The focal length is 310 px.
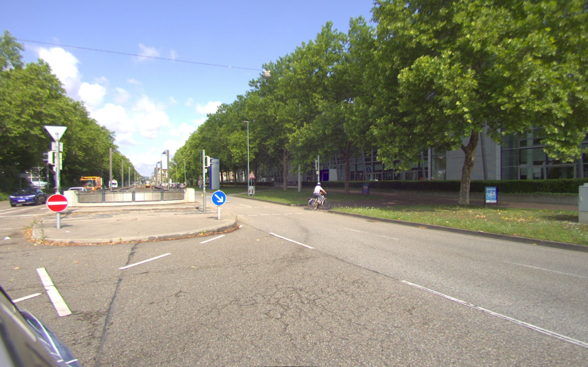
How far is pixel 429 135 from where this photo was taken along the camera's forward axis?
1549 cm

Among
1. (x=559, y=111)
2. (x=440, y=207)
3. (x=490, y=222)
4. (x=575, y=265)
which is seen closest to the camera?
(x=575, y=265)

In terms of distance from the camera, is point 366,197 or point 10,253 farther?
point 366,197

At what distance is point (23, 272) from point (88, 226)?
5908 mm

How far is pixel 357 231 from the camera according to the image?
12.8m

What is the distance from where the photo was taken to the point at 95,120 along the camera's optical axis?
67939 mm

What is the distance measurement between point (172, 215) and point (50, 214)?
7130 millimetres

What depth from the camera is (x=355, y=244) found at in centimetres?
1001

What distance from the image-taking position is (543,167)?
3433cm

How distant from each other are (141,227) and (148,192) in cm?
854

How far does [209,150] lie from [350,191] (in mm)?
34542

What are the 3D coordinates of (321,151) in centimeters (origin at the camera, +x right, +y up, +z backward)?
(291, 270, -2758)

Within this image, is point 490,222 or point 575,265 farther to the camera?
point 490,222

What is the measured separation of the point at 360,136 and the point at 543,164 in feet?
79.6

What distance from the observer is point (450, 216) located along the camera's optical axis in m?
17.0

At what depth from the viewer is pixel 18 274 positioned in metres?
6.17

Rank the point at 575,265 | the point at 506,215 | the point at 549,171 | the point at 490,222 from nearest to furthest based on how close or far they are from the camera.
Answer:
the point at 575,265, the point at 490,222, the point at 506,215, the point at 549,171

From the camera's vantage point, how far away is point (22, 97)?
27.0 meters

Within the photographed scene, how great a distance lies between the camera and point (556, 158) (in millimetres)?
36757

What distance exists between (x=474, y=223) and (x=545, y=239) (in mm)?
4618

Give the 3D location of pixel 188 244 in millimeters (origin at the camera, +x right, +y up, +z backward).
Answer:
(-2766, -1669, -8398)

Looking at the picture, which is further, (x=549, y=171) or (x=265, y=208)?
(x=549, y=171)

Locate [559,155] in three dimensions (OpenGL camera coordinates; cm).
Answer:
(3221, 310, -3641)
